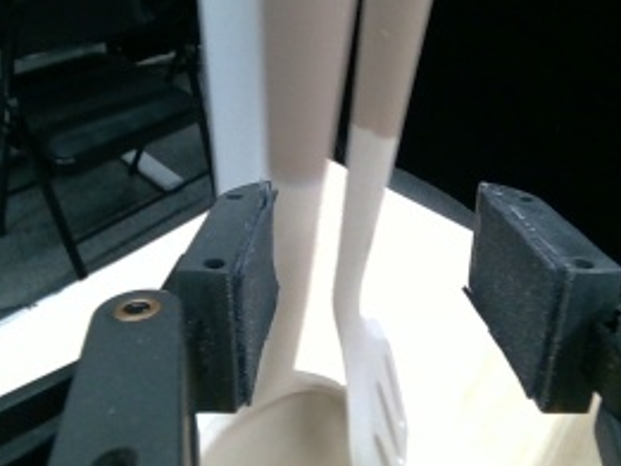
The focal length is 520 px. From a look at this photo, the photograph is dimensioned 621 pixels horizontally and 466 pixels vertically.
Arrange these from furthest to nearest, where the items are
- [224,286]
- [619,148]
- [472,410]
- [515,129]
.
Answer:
1. [515,129]
2. [619,148]
3. [472,410]
4. [224,286]

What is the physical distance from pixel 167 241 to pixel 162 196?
1.081 m

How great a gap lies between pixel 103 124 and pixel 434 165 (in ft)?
2.950

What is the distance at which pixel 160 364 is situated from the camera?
6.3 cm

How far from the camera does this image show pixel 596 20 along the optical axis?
101.3cm

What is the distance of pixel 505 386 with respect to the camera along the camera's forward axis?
435 millimetres

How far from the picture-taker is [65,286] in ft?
4.427

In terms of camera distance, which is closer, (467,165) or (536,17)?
(536,17)

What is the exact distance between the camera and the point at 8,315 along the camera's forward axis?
126.7 centimetres

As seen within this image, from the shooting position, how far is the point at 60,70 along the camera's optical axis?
129.4cm

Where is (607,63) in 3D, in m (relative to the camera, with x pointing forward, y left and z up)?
(1.034, -0.622, 0.356)

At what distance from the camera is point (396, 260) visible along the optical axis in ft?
1.802

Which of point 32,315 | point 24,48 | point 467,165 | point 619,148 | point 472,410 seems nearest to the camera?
point 472,410

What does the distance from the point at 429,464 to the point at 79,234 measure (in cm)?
134.3

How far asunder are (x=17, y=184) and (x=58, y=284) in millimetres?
443

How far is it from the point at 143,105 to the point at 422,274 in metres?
0.895

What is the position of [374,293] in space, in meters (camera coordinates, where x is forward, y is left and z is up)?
(0.511, -0.064, -0.060)

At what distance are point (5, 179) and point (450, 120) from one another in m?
1.133

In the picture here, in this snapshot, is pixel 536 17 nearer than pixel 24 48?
No

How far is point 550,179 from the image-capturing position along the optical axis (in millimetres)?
1245

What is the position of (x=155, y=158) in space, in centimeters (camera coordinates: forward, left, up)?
(180.2, 53.1, 25.9)

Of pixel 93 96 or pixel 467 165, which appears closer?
pixel 93 96

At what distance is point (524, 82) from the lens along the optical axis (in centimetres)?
118.2
